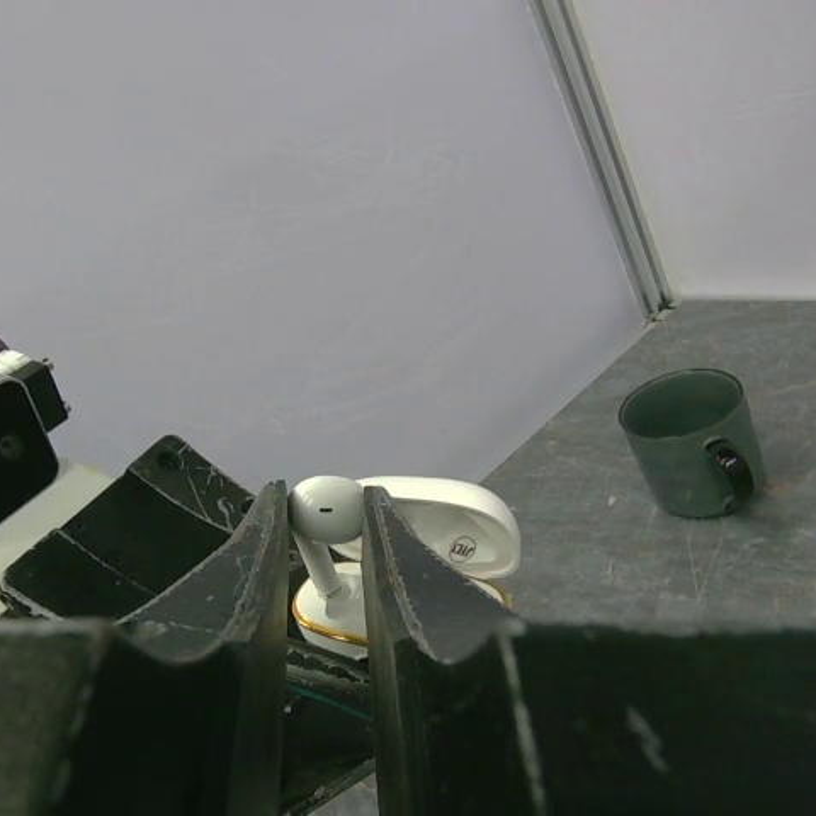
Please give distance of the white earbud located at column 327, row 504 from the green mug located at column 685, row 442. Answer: 16.5 in
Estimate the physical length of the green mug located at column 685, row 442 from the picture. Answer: 4.7 in
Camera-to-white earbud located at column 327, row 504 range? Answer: 5.6 in
